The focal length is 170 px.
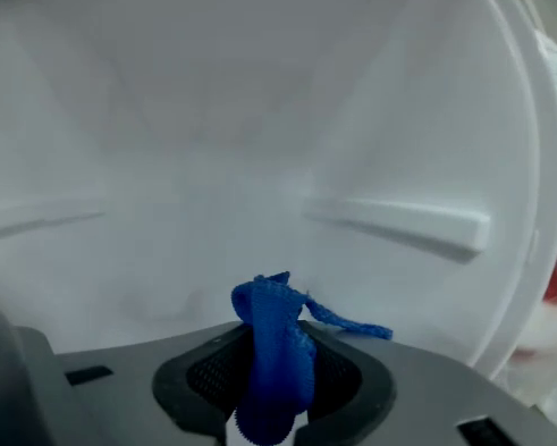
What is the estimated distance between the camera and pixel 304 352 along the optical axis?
7.1 cm

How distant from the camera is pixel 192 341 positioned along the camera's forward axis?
0.218ft

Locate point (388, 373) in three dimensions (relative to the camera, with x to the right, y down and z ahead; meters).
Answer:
(0.039, 0.053, 0.041)

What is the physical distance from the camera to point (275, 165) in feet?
0.53

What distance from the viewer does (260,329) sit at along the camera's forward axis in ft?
0.26

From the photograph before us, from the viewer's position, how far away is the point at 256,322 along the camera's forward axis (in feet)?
0.27

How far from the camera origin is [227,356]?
0.07 meters

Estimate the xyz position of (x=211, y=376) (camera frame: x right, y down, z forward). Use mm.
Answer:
(-29, 65, 55)

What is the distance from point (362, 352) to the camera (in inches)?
2.26

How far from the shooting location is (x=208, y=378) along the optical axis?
0.05 meters

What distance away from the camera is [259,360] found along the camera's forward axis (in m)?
0.08
